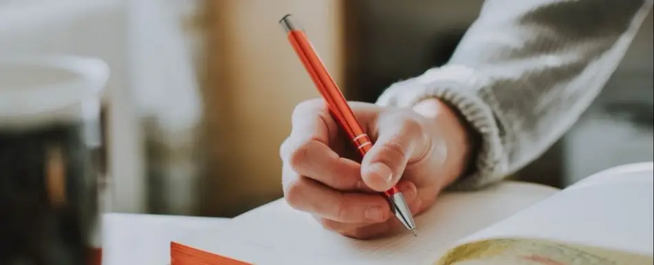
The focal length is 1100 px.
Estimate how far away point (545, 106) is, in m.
0.675
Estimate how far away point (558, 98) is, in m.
0.674
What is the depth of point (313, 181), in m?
0.582
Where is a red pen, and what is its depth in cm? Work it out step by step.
Location: (341, 109)
Edges: (285, 16), (413, 233)
Size in pixels = sqrt((413 - 285)**2 + (233 - 16)**2) = 252 px
Physical size ~ 13.3 cm
Depth = focal length * physical size / size in pixels = 1100 * 13.3 / 252 = 58.1 cm
